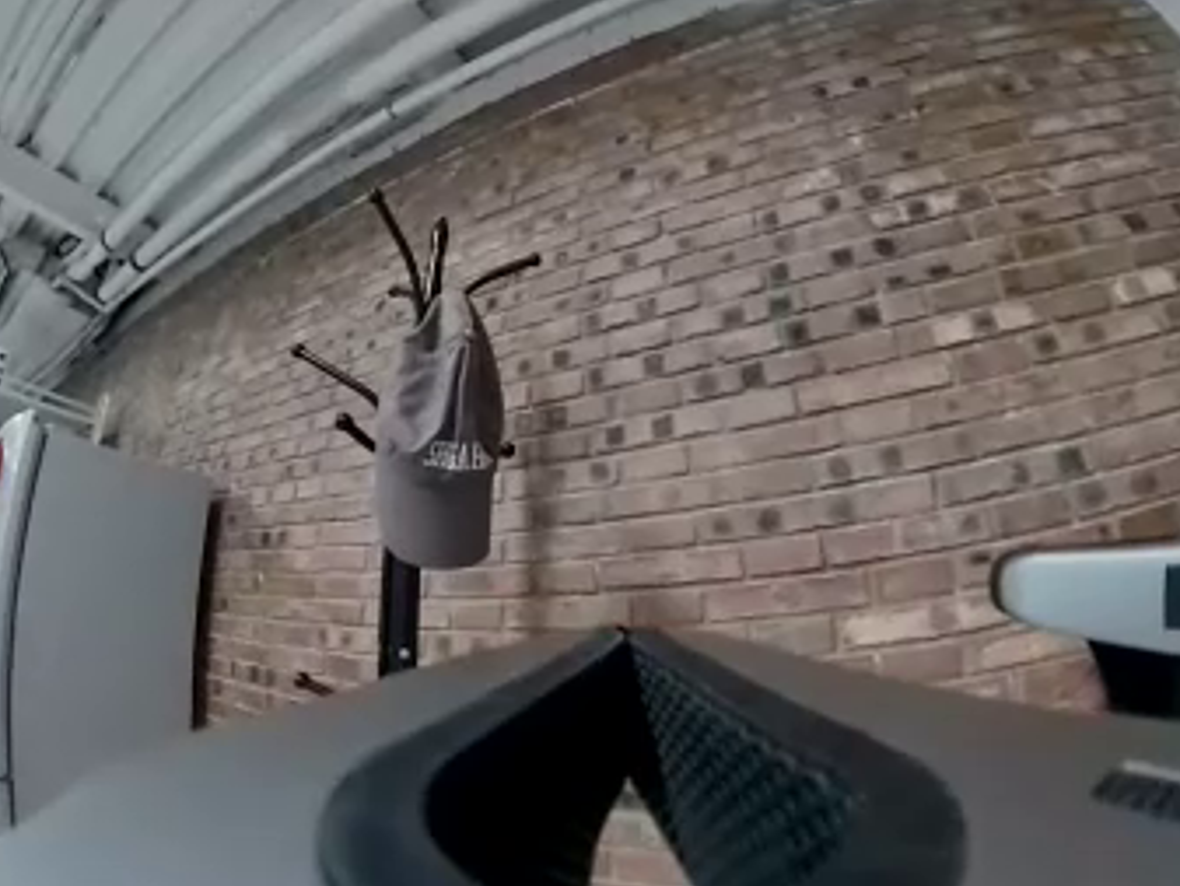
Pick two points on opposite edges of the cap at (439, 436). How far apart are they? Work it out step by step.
True size ~ 28.8 cm
Endpoints: (439, 299), (439, 569)
Size in pixels = 569 - 299 = 270 px
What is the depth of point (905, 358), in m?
0.790
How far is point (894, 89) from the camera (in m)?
0.977
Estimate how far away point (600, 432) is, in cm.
95.1
